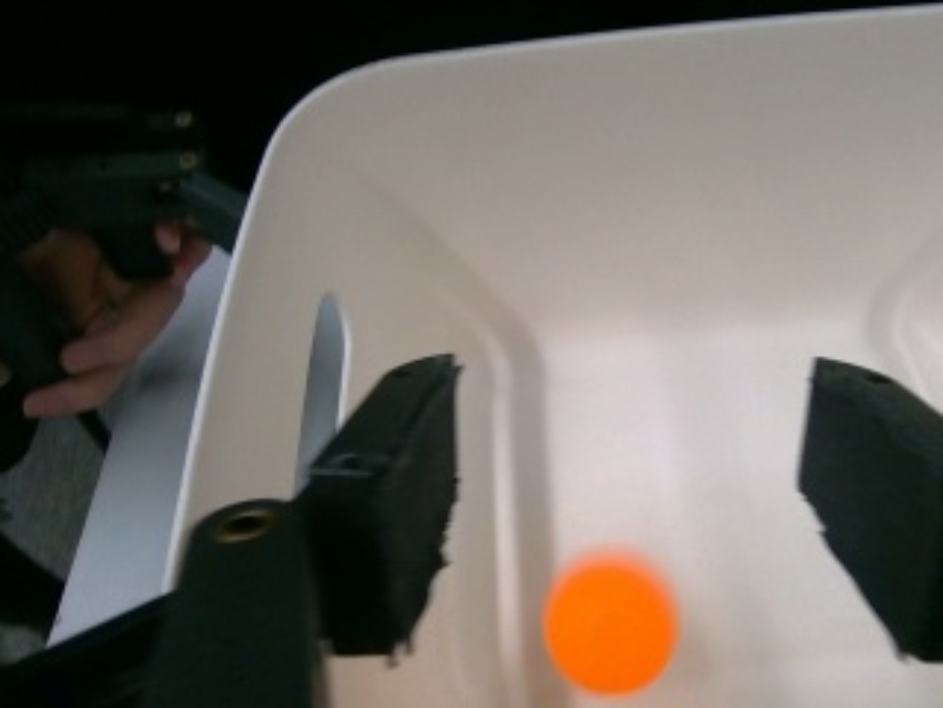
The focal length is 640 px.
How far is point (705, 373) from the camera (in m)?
0.290
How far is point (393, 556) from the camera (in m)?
0.071
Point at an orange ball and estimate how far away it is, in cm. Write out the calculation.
Pixel: (608, 618)
Edges: (543, 622), (673, 622)
Size in pixels = 673 - 543 = 130 px
Real size ≈ 4.5 cm
Depth = focal length * real size / size in pixels = 640 * 4.5 / 130 = 22.2 cm
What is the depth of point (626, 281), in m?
0.276
